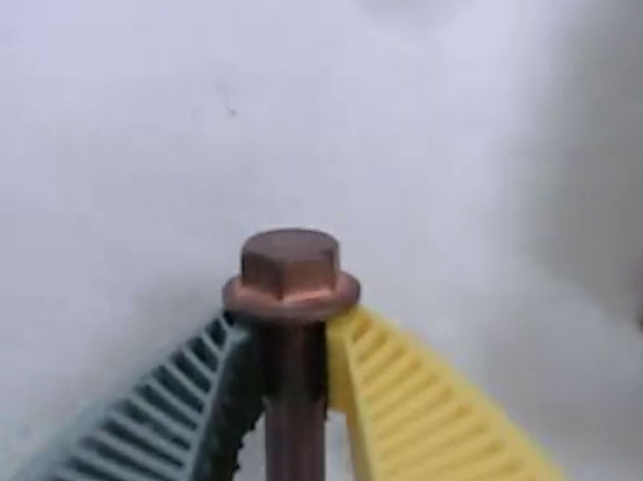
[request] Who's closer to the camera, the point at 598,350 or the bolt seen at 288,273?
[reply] The closer one is the bolt seen at 288,273.
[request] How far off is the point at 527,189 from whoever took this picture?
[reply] Roughly 15.0 centimeters from the viewpoint.
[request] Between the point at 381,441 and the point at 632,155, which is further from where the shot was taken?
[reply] It would be the point at 632,155.
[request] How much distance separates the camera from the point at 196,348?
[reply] It's 11.3 centimeters away.
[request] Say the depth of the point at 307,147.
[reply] 14.6 centimeters from the camera.
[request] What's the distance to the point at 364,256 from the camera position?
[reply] Approximately 14.6 centimeters.
